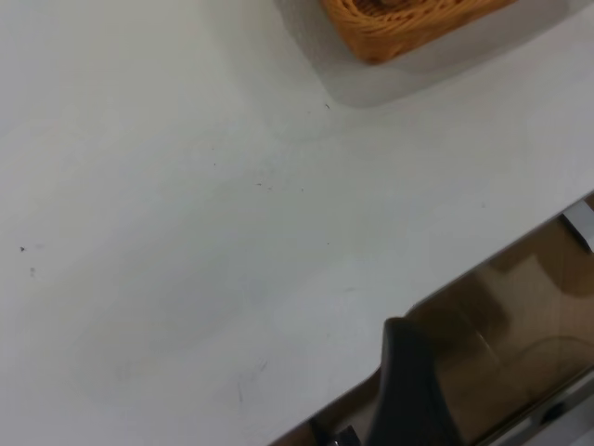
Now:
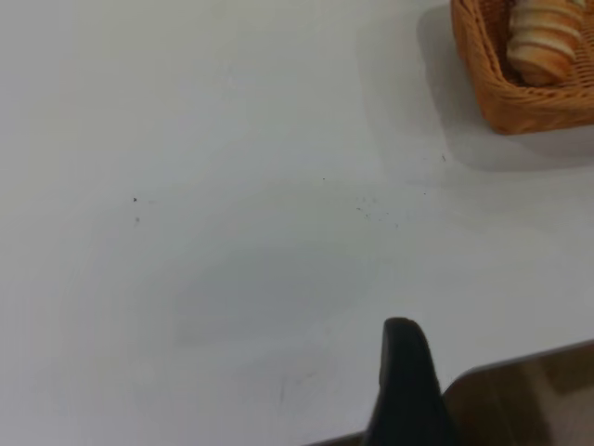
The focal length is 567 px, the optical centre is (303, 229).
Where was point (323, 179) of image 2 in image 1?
[214, 165]
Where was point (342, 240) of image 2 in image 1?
[253, 221]
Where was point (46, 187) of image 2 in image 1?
out of view
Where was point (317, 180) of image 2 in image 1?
[209, 167]
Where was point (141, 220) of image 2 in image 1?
[36, 269]
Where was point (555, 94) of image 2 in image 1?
[414, 14]
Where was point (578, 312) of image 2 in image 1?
[494, 219]
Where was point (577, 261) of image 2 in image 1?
[480, 169]
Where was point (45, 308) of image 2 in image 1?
out of view
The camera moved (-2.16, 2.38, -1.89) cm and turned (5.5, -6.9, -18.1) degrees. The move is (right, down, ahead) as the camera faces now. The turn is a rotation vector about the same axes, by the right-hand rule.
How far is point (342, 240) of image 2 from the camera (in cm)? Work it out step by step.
Match in image 1: (253, 221)
Lens distortion: small
Corrected for the turn = (253, 221) rotated by (-5.5, 6.9, 18.1) degrees = (317, 270)
Shift in y = 270 - 240 = 30 px
Pixels from centre = 270 - 229 = 41 px
Depth = (focal length * move down - pixels from centre * move ahead) / shift = (567 * 2.38 - 41 * (-1.89)) / 30 = (1349.46 - (-77.49)) / 30 = 1426.95 / 30 = 47.6 cm
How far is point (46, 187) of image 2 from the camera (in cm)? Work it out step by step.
Match in image 1: out of view, so can't triangulate
Depth: about 49.7 cm
